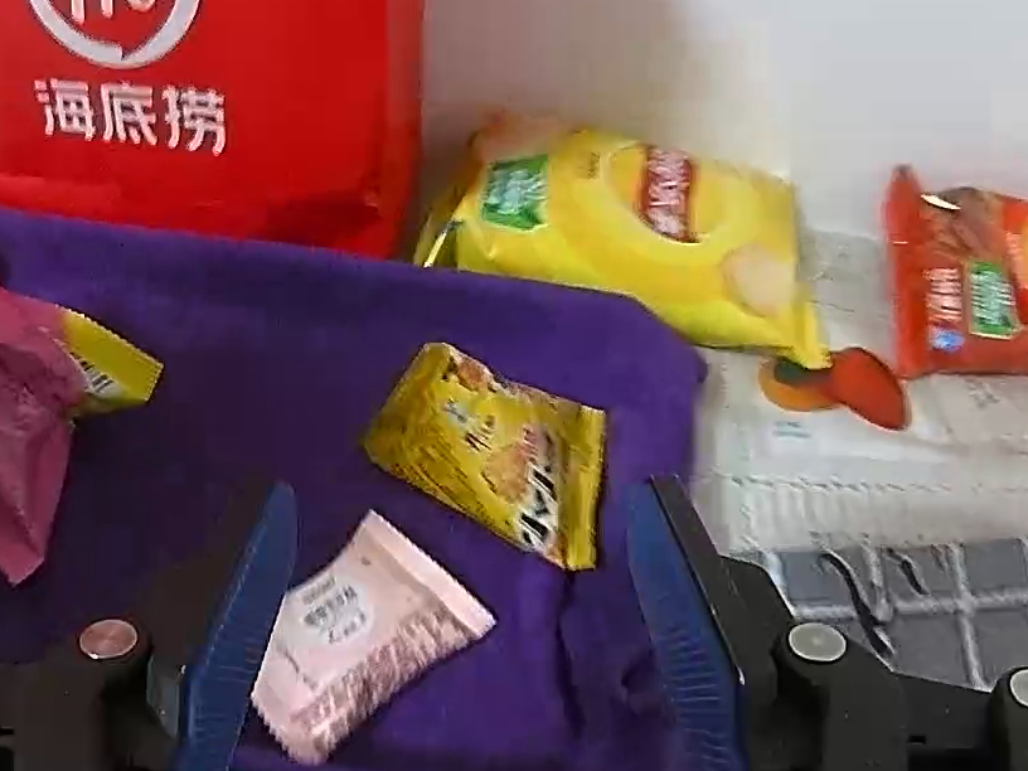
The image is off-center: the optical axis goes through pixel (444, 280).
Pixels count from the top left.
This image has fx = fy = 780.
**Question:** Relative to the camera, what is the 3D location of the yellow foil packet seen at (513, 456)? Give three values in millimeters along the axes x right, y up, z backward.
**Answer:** (16, -52, -243)

